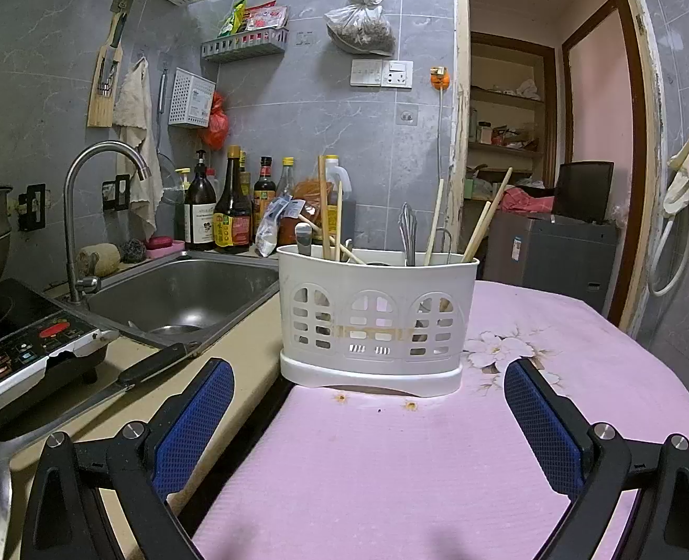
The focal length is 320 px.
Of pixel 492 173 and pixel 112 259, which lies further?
pixel 492 173

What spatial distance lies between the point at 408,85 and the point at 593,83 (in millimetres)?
1342

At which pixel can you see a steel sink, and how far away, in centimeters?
(181, 291), 69.9 centimeters

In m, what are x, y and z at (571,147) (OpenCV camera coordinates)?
(1.393, -0.814, 1.500)

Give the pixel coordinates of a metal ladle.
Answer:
[3,467]

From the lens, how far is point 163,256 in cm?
69.7

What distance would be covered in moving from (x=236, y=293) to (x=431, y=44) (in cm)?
84.1

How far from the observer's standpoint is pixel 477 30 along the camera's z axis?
1.553m

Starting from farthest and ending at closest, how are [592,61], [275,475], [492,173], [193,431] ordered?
[492,173] > [592,61] > [275,475] > [193,431]

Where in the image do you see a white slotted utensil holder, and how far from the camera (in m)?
[378,322], 0.272 m

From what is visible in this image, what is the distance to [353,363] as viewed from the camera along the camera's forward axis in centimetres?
28.7

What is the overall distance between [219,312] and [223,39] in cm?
78.1

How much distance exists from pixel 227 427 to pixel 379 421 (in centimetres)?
12.6

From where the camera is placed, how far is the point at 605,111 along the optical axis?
1039mm

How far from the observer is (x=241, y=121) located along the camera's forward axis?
87.4cm

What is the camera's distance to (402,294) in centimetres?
26.1

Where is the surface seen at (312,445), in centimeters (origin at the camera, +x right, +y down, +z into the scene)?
(-2.6, 12.8, 22.6)

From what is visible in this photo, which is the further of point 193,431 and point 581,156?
point 581,156

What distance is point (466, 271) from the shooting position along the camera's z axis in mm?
262

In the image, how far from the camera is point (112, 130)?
0.527 metres

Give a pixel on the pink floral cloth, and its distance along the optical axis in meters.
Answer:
[391, 467], 0.205 meters

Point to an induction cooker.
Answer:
[3, 357]
